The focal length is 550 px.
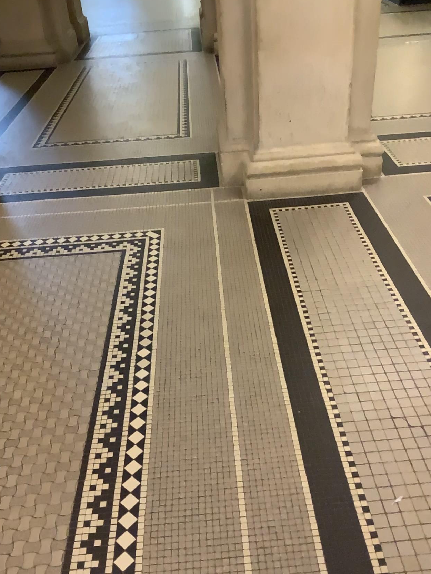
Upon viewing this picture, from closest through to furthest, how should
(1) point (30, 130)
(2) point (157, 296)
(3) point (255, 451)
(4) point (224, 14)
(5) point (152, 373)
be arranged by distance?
(3) point (255, 451)
(5) point (152, 373)
(2) point (157, 296)
(4) point (224, 14)
(1) point (30, 130)

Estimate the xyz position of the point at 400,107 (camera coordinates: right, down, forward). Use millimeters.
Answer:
(1567, -1518, 4629)

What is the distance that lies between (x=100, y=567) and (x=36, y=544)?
8.5 inches

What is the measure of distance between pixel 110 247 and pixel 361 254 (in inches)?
52.6

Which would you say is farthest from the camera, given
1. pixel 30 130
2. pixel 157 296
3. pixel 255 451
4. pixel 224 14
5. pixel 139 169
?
pixel 30 130

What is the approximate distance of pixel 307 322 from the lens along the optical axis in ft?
7.70

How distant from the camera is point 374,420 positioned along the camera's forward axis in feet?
6.14

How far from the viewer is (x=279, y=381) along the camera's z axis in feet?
6.81

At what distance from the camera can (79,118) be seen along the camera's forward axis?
4.90m

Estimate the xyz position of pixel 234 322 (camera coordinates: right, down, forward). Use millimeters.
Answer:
(86, 154, 2393)

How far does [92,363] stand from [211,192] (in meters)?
1.64

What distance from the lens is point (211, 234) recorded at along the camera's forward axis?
10.1ft

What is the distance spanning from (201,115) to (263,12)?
201 cm

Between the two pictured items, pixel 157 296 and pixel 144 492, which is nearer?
pixel 144 492

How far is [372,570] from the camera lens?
1.45 meters

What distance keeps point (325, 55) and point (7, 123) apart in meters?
3.11

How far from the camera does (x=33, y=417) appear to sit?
2003mm

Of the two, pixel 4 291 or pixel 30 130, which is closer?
pixel 4 291

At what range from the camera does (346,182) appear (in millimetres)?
3366

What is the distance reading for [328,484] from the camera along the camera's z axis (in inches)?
65.8

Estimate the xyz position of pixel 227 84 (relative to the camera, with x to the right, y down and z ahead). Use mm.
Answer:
(72, -1220, 3315)

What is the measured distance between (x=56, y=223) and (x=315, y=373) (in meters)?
1.92
